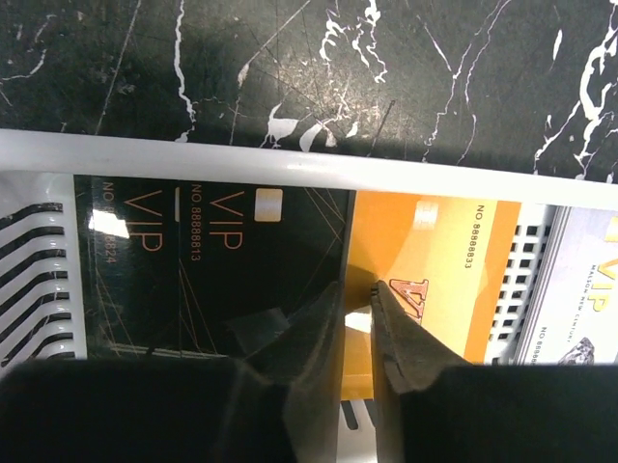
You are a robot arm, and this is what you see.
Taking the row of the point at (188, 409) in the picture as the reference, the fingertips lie above it.
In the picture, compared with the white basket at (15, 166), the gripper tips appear lower.
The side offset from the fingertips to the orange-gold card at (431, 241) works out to 3 cm to the right.
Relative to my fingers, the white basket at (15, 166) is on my left.
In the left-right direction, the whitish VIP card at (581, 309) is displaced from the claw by 10 cm to the right.
